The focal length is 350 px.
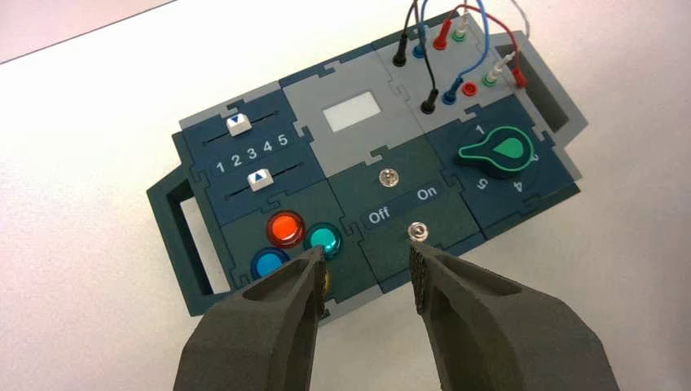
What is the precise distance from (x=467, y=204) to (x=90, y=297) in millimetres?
387

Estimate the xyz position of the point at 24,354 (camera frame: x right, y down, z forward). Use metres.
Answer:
(-0.318, 0.156, 0.347)

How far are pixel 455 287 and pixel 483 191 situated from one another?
23.6 cm

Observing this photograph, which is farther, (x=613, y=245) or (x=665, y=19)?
(x=665, y=19)

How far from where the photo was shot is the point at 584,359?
6.9 centimetres

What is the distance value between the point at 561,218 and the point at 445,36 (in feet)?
0.781

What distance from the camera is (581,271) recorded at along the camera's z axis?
1.241ft

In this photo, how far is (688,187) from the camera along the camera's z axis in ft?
1.329

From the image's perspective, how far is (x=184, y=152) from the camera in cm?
31.5

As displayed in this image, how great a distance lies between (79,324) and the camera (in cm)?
35.5

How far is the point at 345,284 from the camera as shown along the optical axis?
289 mm

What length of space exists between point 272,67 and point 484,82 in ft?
0.820

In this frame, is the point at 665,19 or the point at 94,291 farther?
the point at 665,19

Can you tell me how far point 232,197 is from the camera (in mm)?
305

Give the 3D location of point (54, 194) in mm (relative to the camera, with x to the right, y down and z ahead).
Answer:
(-324, -4, 389)

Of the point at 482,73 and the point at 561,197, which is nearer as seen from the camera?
the point at 561,197

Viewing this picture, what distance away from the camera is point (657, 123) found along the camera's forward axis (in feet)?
1.397
